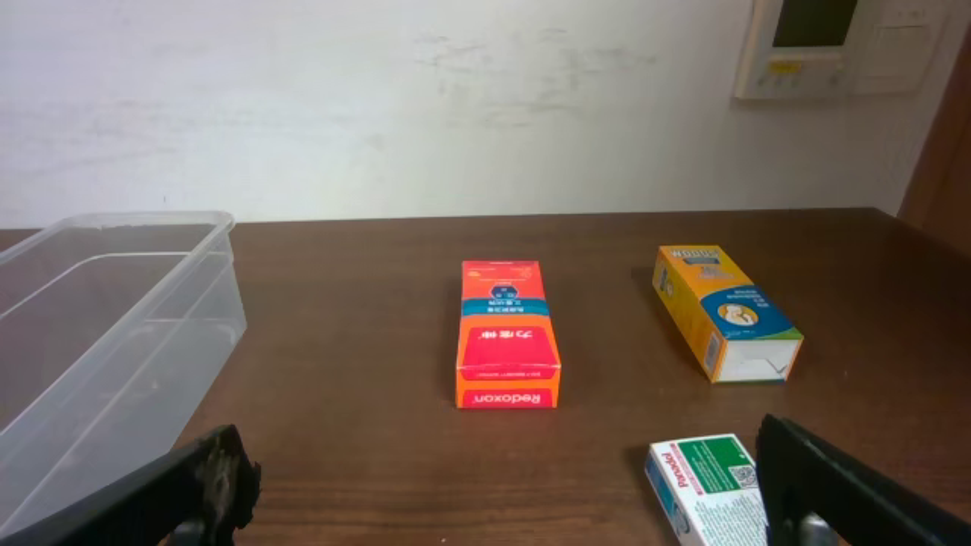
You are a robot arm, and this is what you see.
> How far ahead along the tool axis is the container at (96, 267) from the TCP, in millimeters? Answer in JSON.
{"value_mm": 283}
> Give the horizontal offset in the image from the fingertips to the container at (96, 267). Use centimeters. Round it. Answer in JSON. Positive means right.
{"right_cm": -31}
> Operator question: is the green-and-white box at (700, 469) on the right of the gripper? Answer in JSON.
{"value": true}
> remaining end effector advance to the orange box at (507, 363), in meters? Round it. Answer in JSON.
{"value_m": 0.20}
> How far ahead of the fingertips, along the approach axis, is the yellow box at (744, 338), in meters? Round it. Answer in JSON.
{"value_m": 0.22}
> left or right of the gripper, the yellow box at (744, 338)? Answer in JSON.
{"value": "right"}
